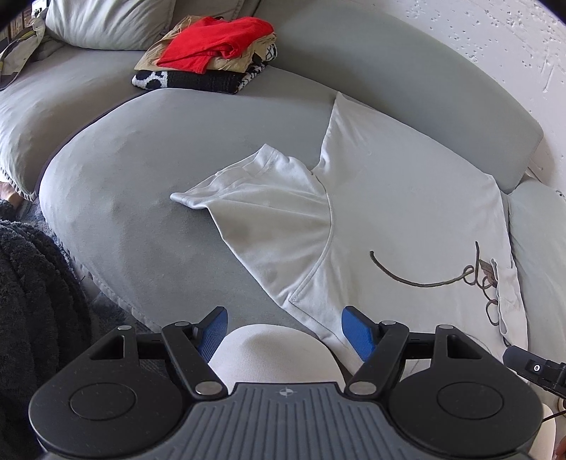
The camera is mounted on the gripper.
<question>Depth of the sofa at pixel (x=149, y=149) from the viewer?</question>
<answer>About 28.0 centimetres</answer>
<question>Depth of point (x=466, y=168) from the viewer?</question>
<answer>About 49.4 centimetres</answer>
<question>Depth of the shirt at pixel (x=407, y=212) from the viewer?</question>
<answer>About 34.3 centimetres</answer>
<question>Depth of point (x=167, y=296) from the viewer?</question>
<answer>About 20.9 centimetres</answer>
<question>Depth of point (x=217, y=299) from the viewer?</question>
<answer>About 21.3 centimetres</answer>
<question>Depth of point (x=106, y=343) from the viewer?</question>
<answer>About 7.3 centimetres</answer>
